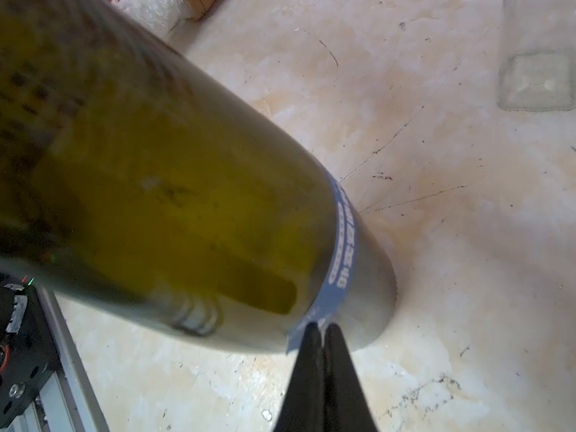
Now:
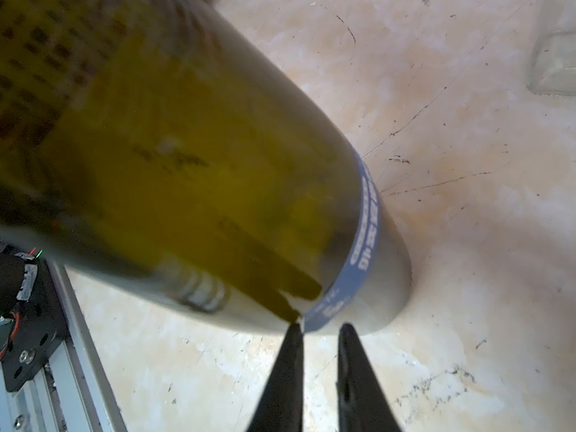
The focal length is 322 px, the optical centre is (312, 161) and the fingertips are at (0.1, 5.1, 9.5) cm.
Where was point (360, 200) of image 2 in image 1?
[336, 224]
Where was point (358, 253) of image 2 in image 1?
[336, 273]
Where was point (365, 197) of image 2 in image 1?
[341, 221]
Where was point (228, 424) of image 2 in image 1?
out of view
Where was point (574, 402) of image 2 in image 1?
[553, 402]
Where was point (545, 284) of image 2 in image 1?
[522, 290]
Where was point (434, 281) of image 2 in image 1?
[418, 292]
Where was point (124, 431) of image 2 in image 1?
out of view
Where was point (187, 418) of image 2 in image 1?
out of view
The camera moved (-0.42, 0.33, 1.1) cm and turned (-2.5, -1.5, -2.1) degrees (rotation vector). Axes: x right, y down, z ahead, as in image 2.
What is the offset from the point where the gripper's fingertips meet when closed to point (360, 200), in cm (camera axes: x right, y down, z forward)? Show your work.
Same point in image 1: (336, 224)
Lens distortion: small
Corrected for the turn = (336, 224) rotated by (2.5, 1.5, 2.1) degrees = (342, 211)
Shift in x = 342 − 360 = -18 px
Pixels from centre = 342 − 312 = 30 px
Depth = (focal length × move right − pixels from centre × move ahead) / shift = (322 × (-0.42) − 30 × 1.1) / (-18) = (-135.24 − 33) / (-18) = -168.24 / (-18) = 9.3 cm
Right of the camera = (x − centre x) × depth / focal length = (360 − 312) × 9.3 / 322 = 1.4 cm
Down from the camera = (y − centre y) × depth / focal length = (200 − 161) × 9.3 / 322 = 1.1 cm
From the fingertips = (right, down, depth) − fingertips = (1.4, 1.1, 9.3) − (0.1, 5.1, 9.5) = (1.3, -4.0, -0.2) cm
Between the fingers? no
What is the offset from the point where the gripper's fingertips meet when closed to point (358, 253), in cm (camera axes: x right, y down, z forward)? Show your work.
Same point in image 1: (336, 273)
Lens distortion: small
Corrected for the turn = (336, 273) rotated by (2.5, 1.5, 2.1) degrees = (340, 259)
Shift in x = 340 − 358 = -18 px
Pixels from centre = 340 − 312 = 28 px
Depth = (focal length × move right − pixels from centre × move ahead) / shift = (322 × (-0.42) − 28 × 1.1) / (-18) = (-135.24 − 30.8) / (-18) = -166.04 / (-18) = 9.2 cm
Right of the camera ≈ 1.3 cm
Down from the camera ≈ 2.4 cm
From the fingertips = (right, down, depth) − fingertips = (1.3, 2.4, 9.2) − (0.1, 5.1, 9.5) = (1.2, -2.7, -0.3) cm
Between the fingers? no
